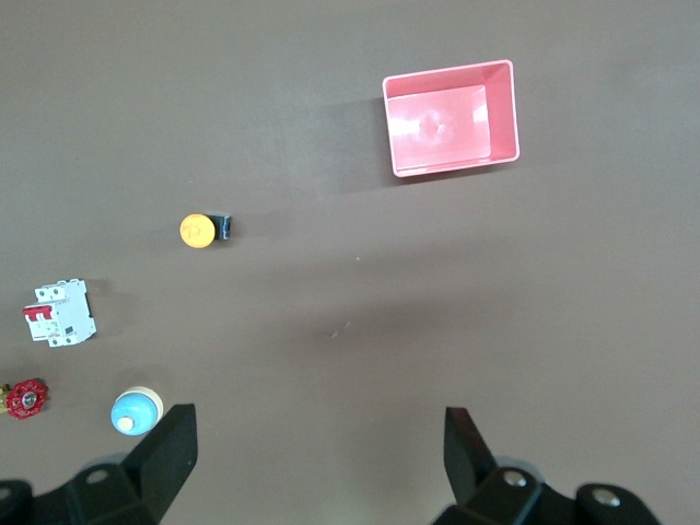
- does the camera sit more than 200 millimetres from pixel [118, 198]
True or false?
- true
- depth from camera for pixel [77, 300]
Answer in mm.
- 548 millimetres from the camera.
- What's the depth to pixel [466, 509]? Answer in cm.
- Roughly 9.0 centimetres from the viewpoint.
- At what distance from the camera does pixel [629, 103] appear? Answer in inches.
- It's about 21.0 inches away.
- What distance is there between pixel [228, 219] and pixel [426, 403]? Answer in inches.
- Roughly 14.7 inches in a straight line.
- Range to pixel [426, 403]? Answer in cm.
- Maybe 60.4 centimetres.
